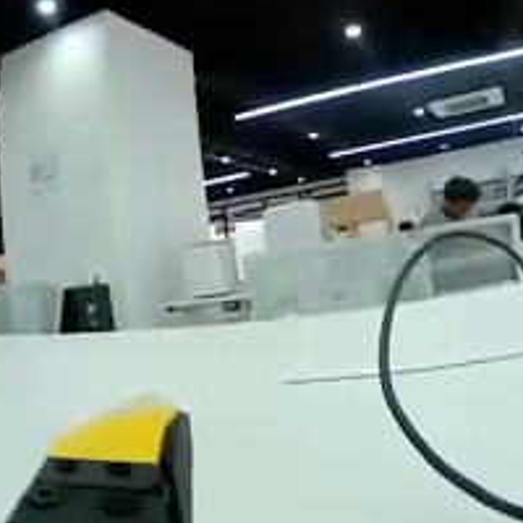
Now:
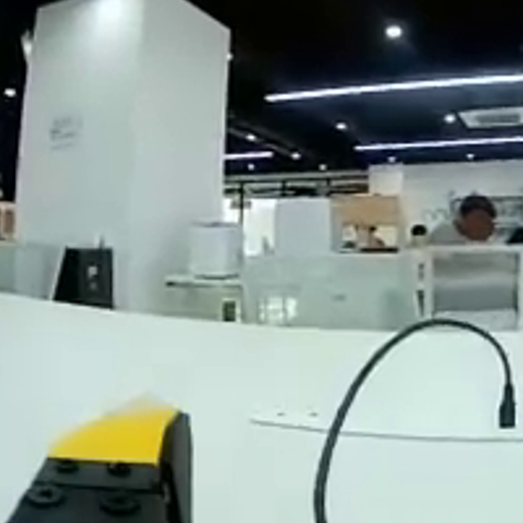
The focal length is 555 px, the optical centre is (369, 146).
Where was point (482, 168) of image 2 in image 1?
[458, 157]
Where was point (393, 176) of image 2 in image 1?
[371, 178]
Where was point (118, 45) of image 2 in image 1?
[85, 83]
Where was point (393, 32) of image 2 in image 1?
[352, 33]
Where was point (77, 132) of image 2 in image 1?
[56, 174]
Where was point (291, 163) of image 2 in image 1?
[269, 180]
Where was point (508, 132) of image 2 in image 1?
[478, 116]
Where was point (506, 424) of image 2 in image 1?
out of view
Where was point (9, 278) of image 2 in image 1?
[7, 323]
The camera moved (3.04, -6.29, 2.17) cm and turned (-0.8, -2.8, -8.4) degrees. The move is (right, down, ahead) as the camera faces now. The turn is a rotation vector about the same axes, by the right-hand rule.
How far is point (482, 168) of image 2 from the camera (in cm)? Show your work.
Match in image 1: (458, 157)
Lens distortion: small
Without the rotation = (458, 157) rotated by (0.8, 2.8, 8.4) degrees = (484, 164)
Disparity in y = 164 − 168 = -4 px, too small to triangulate
Estimated depth ≈ 567.4 cm
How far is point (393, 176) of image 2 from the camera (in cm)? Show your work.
Match in image 1: (371, 178)
Lens distortion: small
Without the rotation = (371, 178) rotated by (0.8, 2.8, 8.4) degrees = (394, 172)
Disparity in y = 172 − 176 = -4 px, too small to triangulate
Estimated depth ≈ 571.0 cm
